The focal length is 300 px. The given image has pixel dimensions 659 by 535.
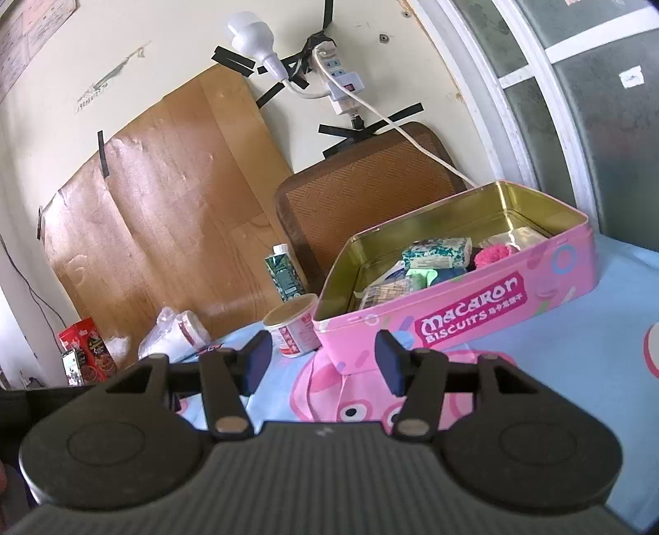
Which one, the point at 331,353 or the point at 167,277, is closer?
the point at 331,353

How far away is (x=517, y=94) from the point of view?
1.393ft

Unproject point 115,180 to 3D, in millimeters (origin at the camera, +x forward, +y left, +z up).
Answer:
(598, 493, 203)

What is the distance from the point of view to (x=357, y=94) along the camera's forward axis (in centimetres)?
54.8

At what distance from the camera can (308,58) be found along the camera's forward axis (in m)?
0.500

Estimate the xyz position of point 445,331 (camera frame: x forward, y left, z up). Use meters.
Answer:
(0.261, -0.114, -0.061)

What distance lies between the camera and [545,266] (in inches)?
8.52

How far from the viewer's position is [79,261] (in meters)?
0.658

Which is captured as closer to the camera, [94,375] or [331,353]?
[331,353]

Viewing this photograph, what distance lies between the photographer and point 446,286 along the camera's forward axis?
0.246 meters

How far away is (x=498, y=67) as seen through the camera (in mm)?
428

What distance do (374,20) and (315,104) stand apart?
9.82 inches

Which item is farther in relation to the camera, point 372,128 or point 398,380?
point 372,128

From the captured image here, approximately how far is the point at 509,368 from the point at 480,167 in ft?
2.054

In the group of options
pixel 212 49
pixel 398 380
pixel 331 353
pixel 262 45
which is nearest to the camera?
pixel 398 380

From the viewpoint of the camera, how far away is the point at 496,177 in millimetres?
576

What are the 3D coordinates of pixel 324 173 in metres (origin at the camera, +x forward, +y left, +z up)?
(0.575, -0.007, 0.176)

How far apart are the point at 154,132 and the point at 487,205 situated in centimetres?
69.6

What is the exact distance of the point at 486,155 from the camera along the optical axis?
0.568 m

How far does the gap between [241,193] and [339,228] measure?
210mm

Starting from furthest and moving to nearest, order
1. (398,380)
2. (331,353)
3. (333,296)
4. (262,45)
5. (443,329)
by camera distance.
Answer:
(262,45) > (333,296) > (331,353) > (443,329) > (398,380)

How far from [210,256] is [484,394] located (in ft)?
2.129

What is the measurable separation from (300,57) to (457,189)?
0.415m
